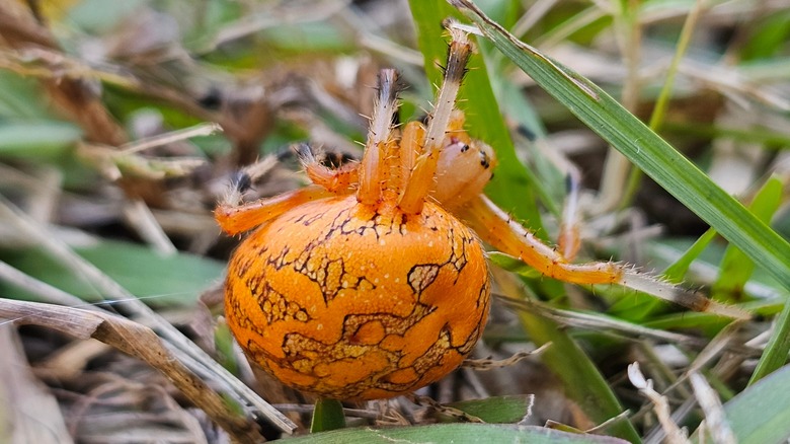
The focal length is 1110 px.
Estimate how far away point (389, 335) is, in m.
0.056
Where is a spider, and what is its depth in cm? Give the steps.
Pixel: (385, 256)
Edge pixels: (227, 309), (729, 309)
Size in the image = 729 − 227 = 502 px
Actual size ≈ 2.6 cm
Depth = focal length × actual size / size in the image = 1110 × 2.6 / 502 = 5.7 cm
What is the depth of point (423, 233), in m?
0.057
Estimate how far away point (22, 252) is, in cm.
7.7
